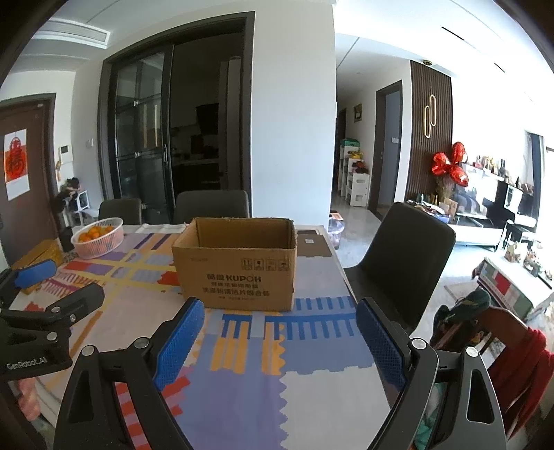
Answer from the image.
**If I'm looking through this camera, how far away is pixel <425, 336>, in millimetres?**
~1071 millimetres

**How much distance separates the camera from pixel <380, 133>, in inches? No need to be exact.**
~116 inches

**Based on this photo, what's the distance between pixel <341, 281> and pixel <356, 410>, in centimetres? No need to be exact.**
~33 centimetres

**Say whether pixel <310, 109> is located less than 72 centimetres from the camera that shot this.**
no

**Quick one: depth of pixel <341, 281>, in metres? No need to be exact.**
~0.52 metres

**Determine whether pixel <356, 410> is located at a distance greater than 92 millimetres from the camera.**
yes

